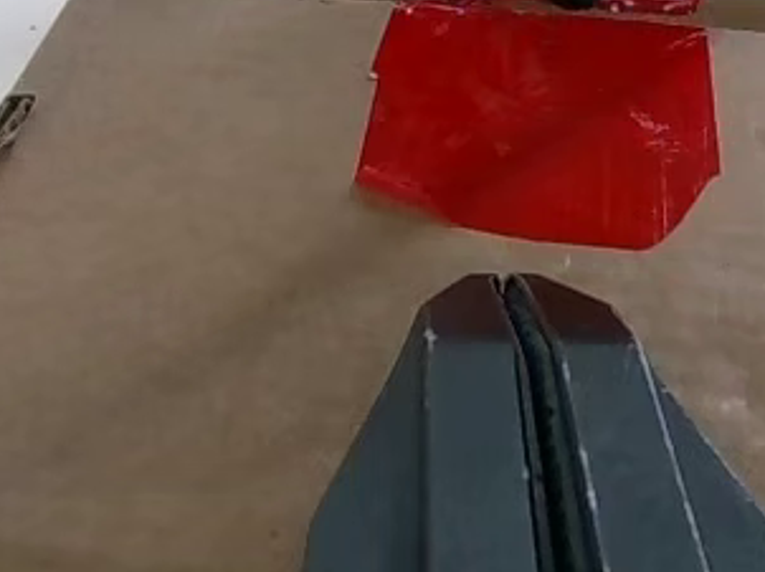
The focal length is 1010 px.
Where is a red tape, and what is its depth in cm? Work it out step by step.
Pixel: (543, 125)
Edges: (374, 102), (718, 145)
Span in pixels = sqrt((718 - 374)**2 + (145 - 102)**2) = 347 px
Actual span ~ 4.3 cm
Depth = focal length * actual span / span in pixels = 1010 * 4.3 / 347 = 12.5 cm
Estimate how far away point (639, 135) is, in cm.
12.4
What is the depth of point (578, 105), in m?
0.128
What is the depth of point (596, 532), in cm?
6.0
